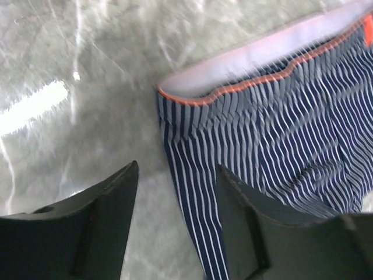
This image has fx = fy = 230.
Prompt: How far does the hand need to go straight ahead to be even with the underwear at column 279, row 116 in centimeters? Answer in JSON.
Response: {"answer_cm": 8.2}

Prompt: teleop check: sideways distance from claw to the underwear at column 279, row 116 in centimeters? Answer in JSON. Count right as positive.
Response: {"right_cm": 9.8}

